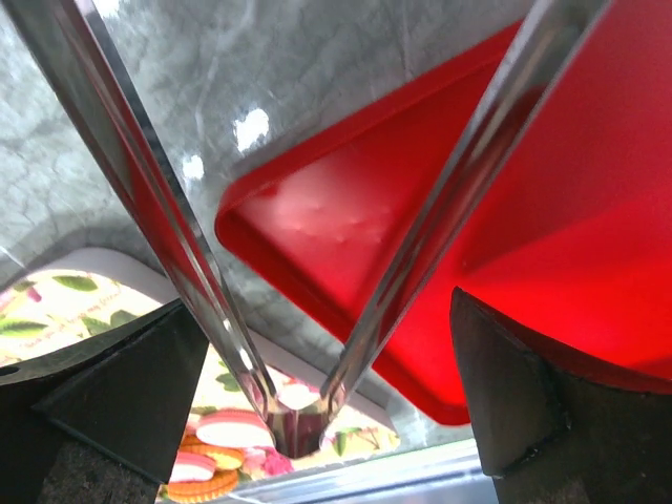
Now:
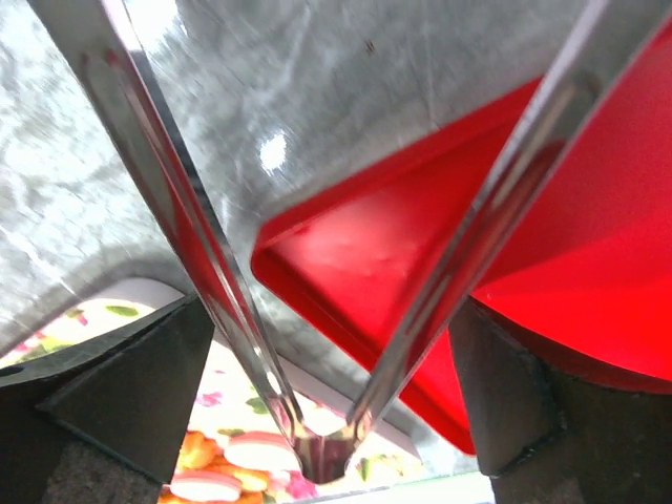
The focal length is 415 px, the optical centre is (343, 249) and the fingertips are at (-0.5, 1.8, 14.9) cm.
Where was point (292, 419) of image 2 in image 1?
[265, 394]
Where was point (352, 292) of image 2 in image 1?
[324, 259]
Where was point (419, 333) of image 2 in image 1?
[391, 303]
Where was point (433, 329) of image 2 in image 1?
[404, 299]
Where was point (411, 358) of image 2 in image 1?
[383, 329]
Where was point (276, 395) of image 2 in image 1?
[248, 370]
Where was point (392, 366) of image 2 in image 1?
[364, 338]
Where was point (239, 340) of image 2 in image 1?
[208, 315]
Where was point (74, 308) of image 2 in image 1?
[22, 280]
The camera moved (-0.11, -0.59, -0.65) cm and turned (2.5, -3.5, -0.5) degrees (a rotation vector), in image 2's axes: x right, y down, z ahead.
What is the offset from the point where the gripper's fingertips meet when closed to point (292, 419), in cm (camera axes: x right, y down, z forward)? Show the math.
In image 1: (265, 394)
Lens distortion: small
With the camera's turn undone = (265, 394) rotated by (-2.5, 3.5, 0.5) degrees = (289, 413)
Parallax in y = 413 - 419 = -6 px, too small to triangulate
Depth ~ 17.9 cm
Right of the camera = (x - centre x) * depth / focal length = (292 - 343) * 17.9 / 415 = -2.2 cm
Down from the camera = (y - centre y) * depth / focal length = (419 - 249) * 17.9 / 415 = 7.3 cm
From the fingertips = (right, down, depth) - fingertips = (-2.2, 7.3, 17.9) - (-0.5, 1.8, 14.9) = (-1.7, 5.5, 3.0) cm
Between the fingers? no
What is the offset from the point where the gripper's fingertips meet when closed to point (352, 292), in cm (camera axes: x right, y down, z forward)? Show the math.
In image 1: (324, 259)
Lens distortion: small
With the camera's turn undone = (324, 259) rotated by (-2.5, 3.5, 0.5) degrees = (349, 277)
Parallax in y = 277 - 292 = -15 px
Pixels from centre = 277 - 249 = 28 px
Depth = (focal length * move down - pixels from centre * move ahead) / parallax = (415 * (-0.59) - 28 * (-0.65)) / (-15) = (-244.85 - (-18.2)) / (-15) = -226.65 / (-15) = 15.1 cm
Right of the camera = (x - centre x) * depth / focal length = (352 - 343) * 15.1 / 415 = 0.3 cm
Down from the camera = (y - centre y) * depth / focal length = (292 - 249) * 15.1 / 415 = 1.6 cm
From the fingertips = (right, down, depth) - fingertips = (0.3, 1.6, 15.1) - (-0.5, 1.8, 14.9) = (0.8, -0.2, 0.2) cm
Between the fingers? yes
